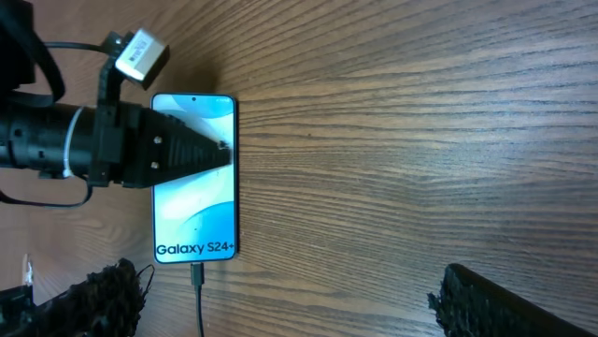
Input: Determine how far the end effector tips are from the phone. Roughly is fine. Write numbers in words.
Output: Two hundred fifteen millimetres
